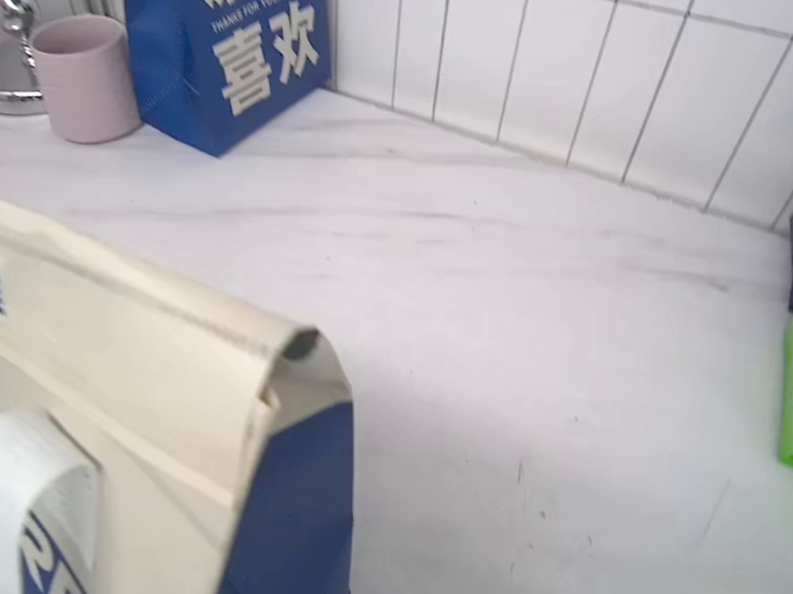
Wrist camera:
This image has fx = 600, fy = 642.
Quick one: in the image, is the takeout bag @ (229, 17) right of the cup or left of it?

right

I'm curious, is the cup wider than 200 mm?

no

